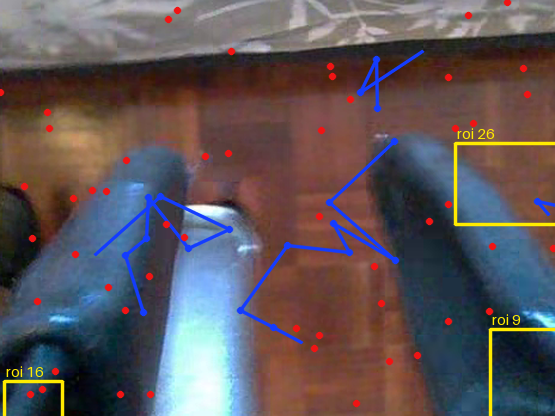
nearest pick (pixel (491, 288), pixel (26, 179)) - Pixel (491, 288)
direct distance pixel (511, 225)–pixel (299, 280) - 685 mm
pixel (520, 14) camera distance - 571 mm
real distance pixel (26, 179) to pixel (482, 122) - 686 mm
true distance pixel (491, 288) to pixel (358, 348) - 746 mm
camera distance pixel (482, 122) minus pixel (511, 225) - 677 mm
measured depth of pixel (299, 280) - 742 mm
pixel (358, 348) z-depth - 767 mm
